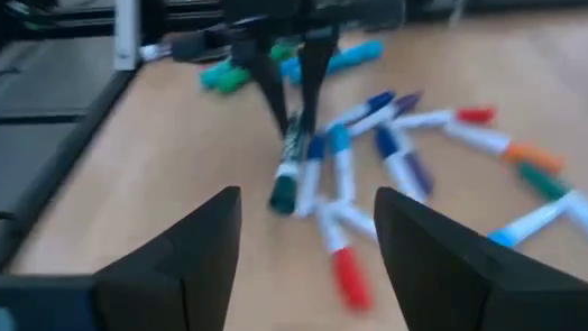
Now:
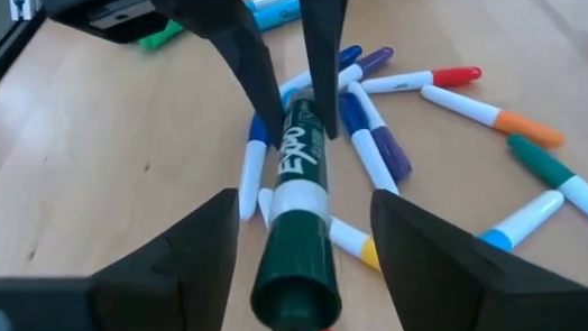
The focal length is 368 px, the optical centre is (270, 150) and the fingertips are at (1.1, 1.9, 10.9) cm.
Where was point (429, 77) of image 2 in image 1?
[450, 115]
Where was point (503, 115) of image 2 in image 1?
[512, 144]
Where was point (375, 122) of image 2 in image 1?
[403, 150]
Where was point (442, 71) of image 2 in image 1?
[463, 110]
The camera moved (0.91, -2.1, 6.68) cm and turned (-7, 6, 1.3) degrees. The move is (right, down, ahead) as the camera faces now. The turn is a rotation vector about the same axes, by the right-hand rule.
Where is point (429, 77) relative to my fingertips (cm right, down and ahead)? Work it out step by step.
Match in image 1: (450, 115)
Lens distortion: small
Corrected for the turn = (450, 115) rotated by (7, -6, -1.3) degrees = (406, 68)
Parallax in x = 406 - 429 = -23 px
Pixels from centre = 406 - 270 = 136 px
Depth = (focal length * move right - pixels from centre * move ahead) / parallax = (368 * 0.91 - 136 * 6.68) / (-23) = (334.88 - 908.48) / (-23) = -573.6 / (-23) = 24.9 cm
Right of the camera = (x - centre x) * depth / focal length = (429 - 270) * 24.9 / 368 = 10.8 cm
Down from the camera = (y - centre y) * depth / focal length = (77 - 150) * 24.9 / 368 = -4.9 cm
Offset = (right, down, depth) - fingertips = (10.8, -4.9, 24.9) - (1.1, 1.9, 10.9) = (9.7, -6.8, 14.0) cm
Would closing now pinch that exact spot? no
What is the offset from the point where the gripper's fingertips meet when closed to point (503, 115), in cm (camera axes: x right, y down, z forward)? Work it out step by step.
Match in image 1: (512, 144)
Lens distortion: small
Corrected for the turn = (512, 144) rotated by (7, -6, -1.3) degrees = (462, 96)
Parallax in x = 462 - 503 = -41 px
Pixels from centre = 462 - 270 = 192 px
Depth = (focal length * move right - pixels from centre * move ahead) / parallax = (368 * 0.91 - 192 * 6.68) / (-41) = (334.88 - 1282.56) / (-41) = -947.68 / (-41) = 23.1 cm
Right of the camera: about 14.8 cm
Down from the camera: about -2.3 cm
Offset = (right, down, depth) - fingertips = (14.8, -2.3, 23.1) - (1.1, 1.9, 10.9) = (13.7, -4.2, 12.2) cm
Would closing now pinch that exact spot? no
